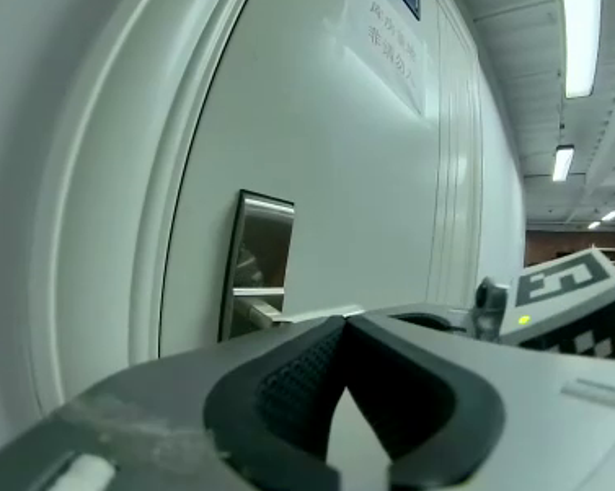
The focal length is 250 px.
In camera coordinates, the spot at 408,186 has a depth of 463 mm.
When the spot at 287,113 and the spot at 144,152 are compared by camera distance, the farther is the spot at 287,113.
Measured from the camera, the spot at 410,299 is 523 mm away.
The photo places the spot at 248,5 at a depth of 199 mm.
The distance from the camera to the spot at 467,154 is 707 mm.
